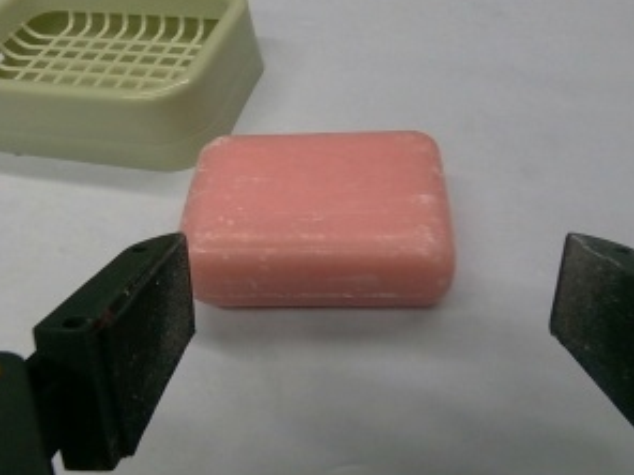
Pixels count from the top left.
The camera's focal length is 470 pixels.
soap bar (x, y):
(320,217)
